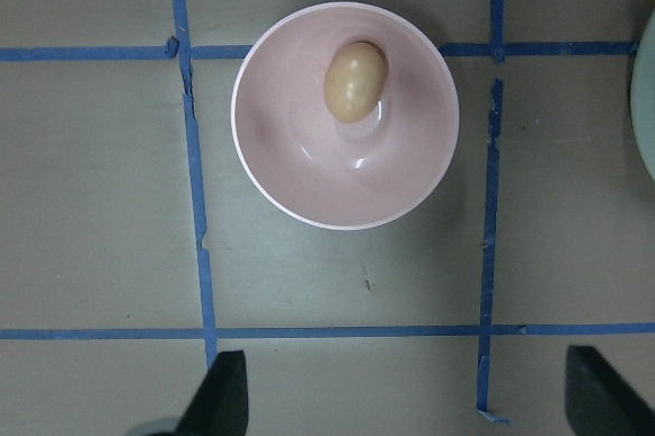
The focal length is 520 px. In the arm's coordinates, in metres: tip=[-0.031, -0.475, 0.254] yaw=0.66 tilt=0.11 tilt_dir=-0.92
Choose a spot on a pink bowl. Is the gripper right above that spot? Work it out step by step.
Pink bowl: pixel (339, 176)
Going straight down, the gripper lands at: (378, 181)
Offset right in the image ≈ -0.028 m
Offset up in the image ≈ 0.004 m
Image right, in the arm's axes = (cos(yaw), sin(yaw)) = (cos(0.66), sin(0.66)) = (0.790, 0.613)
Image up, in the arm's axes = (-sin(yaw), cos(yaw)) = (-0.613, 0.790)
Move = offset right × image right + offset up × image up = -0.028 × (0.790, 0.613) + 0.004 × (-0.613, 0.790) = (-0.025, -0.014) m
New position = tip + move = (-0.031, -0.475) + (-0.025, -0.014) = (-0.056, -0.489) m
Length of the move = √((-0.025)² + (-0.014)²) = 0.029 m
Lined up (within 0.02 m)? 0.029 ≥ 0.02, so no
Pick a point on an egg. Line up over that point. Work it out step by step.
Egg: pixel (356, 71)
Going straight down, the gripper lands at: (378, 181)
Offset right in the image ≈ -0.015 m
Offset up in the image ≈ 0.084 m
Image right, in the arm's axes = (cos(yaw), sin(yaw)) = (cos(0.66), sin(0.66)) = (0.790, 0.613)
Image up, in the arm's axes = (-sin(yaw), cos(yaw)) = (-0.613, 0.790)
Move = offset right × image right + offset up × image up = -0.015 × (0.790, 0.613) + 0.084 × (-0.613, 0.790) = (-0.063, 0.057) m
New position = tip + move = (-0.031, -0.475) + (-0.063, 0.057) = (-0.094, -0.418) m
Length of the move = √((-0.063)² + 0.057²) = 0.085 m
Lined up before moving (within 0.02 m)? 0.085 ≥ 0.02, so no
